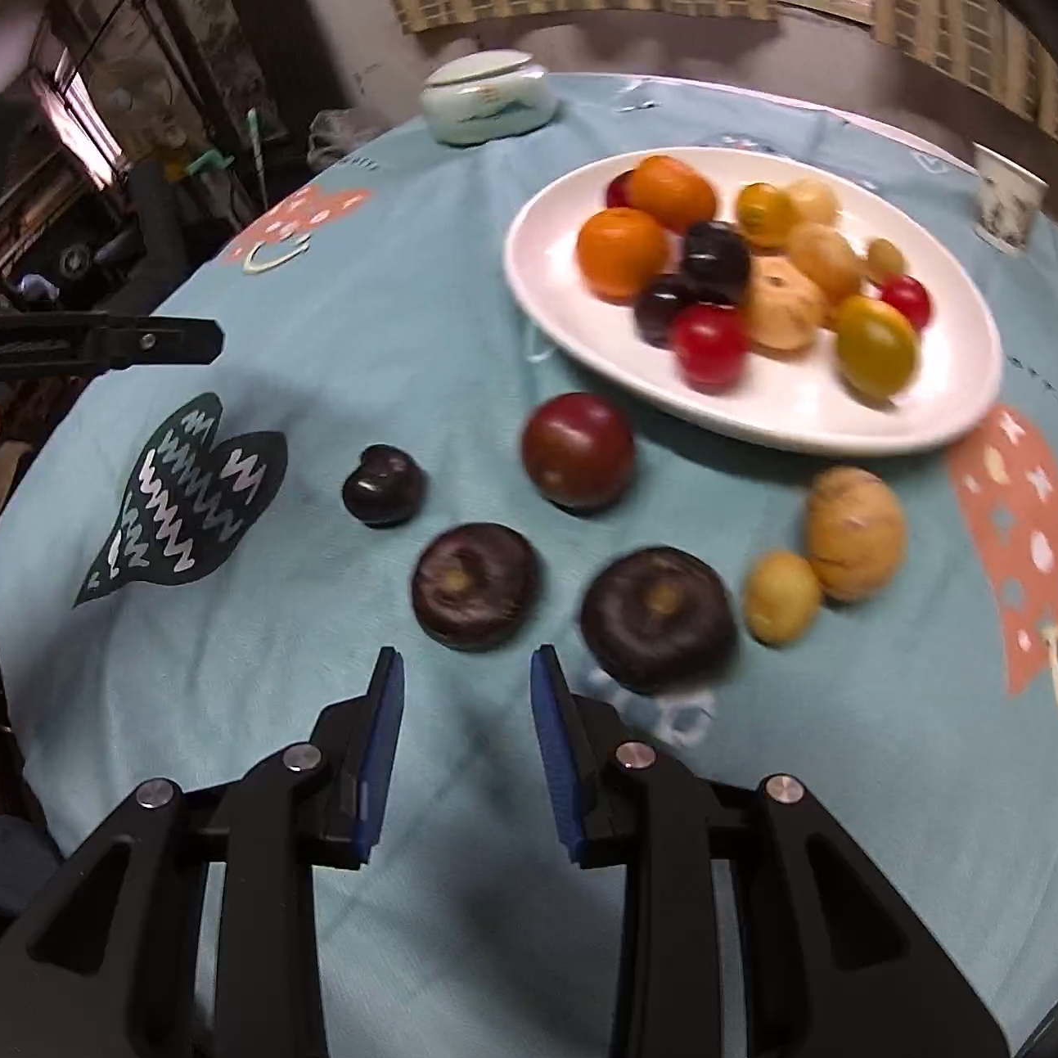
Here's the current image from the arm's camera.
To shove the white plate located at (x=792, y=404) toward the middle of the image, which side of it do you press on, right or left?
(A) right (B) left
A
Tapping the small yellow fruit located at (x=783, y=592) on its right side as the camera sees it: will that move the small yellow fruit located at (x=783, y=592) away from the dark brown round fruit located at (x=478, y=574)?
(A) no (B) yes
A
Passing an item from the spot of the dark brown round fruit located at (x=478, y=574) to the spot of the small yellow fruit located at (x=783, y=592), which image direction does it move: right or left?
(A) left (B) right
B
